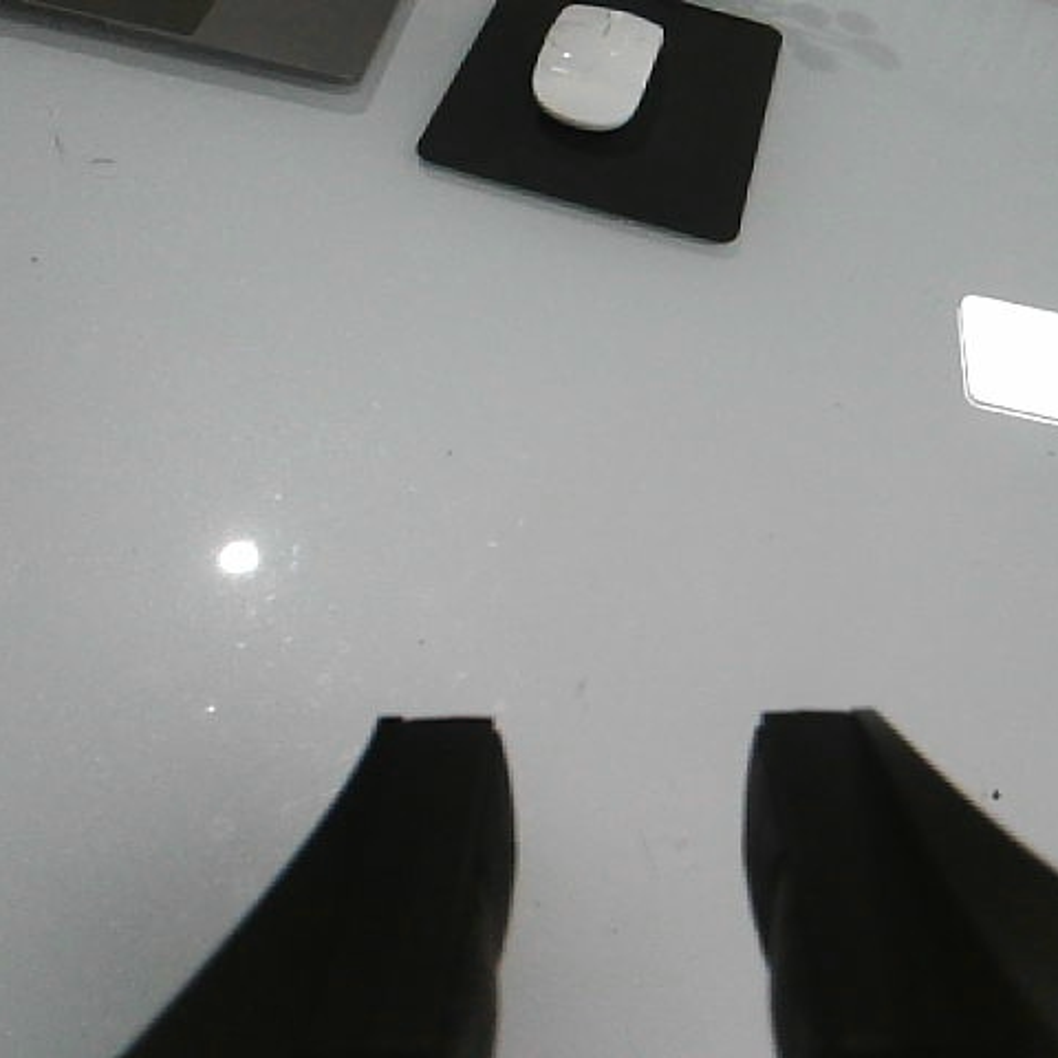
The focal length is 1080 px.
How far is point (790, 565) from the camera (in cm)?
42.9
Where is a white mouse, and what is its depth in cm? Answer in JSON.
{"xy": [598, 56], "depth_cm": 57.2}
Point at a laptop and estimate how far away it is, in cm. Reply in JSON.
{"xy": [309, 38], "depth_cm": 56.4}
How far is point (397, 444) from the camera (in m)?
0.432
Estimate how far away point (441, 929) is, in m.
0.080
